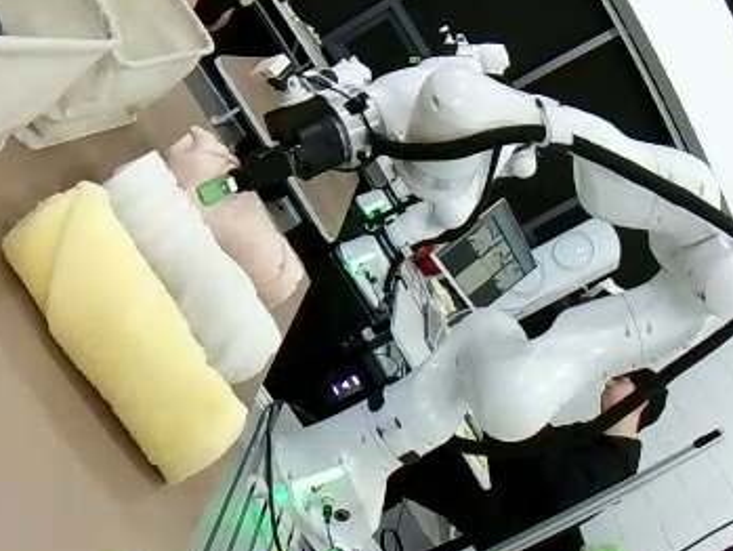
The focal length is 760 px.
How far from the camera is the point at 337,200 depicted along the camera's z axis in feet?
8.053

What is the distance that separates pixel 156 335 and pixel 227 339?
13.9 cm

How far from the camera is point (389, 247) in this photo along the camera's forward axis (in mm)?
2191

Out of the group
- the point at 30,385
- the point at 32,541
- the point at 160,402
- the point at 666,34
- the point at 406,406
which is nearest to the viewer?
the point at 32,541

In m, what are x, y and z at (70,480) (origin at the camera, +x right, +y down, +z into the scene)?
(-0.183, 0.123, 0.433)

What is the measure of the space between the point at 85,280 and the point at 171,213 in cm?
15.6

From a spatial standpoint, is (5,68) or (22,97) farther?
(22,97)

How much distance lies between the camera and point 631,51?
14.785 feet

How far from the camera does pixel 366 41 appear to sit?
464.8 cm

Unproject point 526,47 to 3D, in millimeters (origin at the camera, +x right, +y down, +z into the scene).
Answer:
(994, -1440, 4580)

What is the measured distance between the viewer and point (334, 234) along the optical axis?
220.7 cm

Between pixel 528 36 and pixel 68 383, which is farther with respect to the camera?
pixel 528 36

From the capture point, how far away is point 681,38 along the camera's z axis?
169.02 inches

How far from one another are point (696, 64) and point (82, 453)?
4.675 meters

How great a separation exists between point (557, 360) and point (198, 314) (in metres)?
0.487

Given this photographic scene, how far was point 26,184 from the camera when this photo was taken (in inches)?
22.28

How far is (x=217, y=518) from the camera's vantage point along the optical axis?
832 millimetres

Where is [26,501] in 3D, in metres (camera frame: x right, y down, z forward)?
(-0.192, 0.123, 0.386)

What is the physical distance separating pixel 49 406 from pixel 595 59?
465.0cm

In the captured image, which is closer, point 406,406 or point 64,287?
point 64,287

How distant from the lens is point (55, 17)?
52.4cm

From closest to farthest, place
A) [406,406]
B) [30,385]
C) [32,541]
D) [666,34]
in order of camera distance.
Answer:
[32,541] < [30,385] < [406,406] < [666,34]

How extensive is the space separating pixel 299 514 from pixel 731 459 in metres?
2.951
